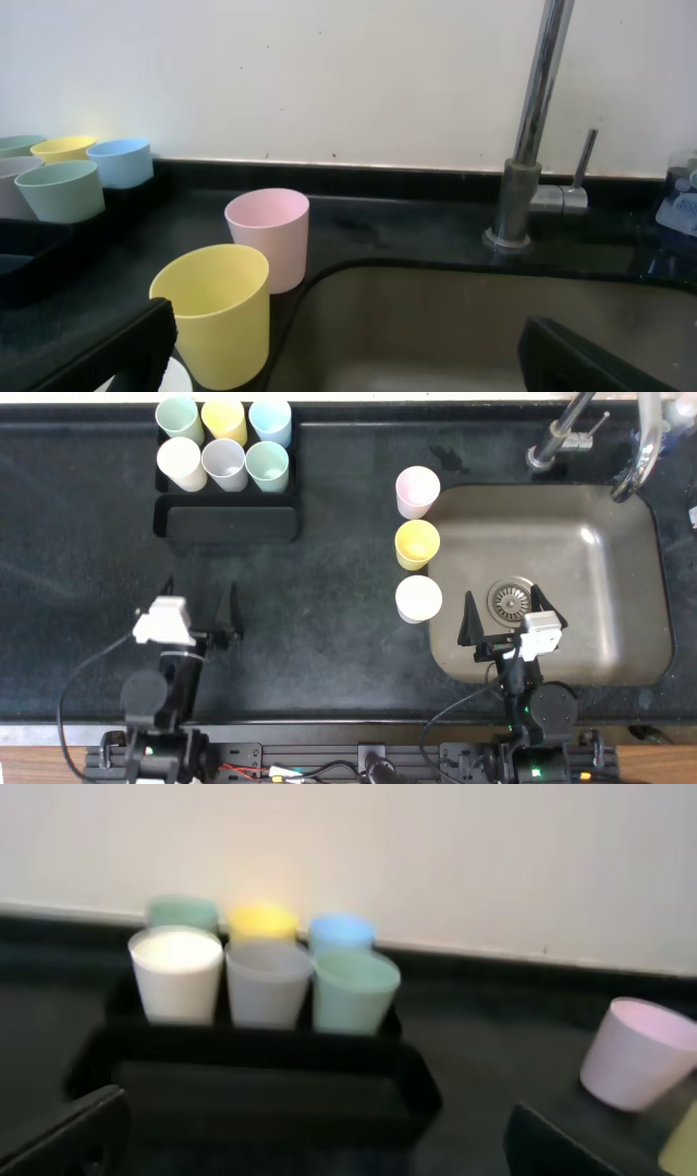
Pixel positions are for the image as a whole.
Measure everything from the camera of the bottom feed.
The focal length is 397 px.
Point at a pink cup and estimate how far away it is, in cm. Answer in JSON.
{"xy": [642, 1051], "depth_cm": 33.0}
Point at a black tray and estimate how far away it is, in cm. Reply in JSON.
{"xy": [258, 1086], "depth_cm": 33.0}
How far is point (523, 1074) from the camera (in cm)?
39.4
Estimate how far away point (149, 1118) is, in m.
0.253
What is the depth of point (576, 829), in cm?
44.4
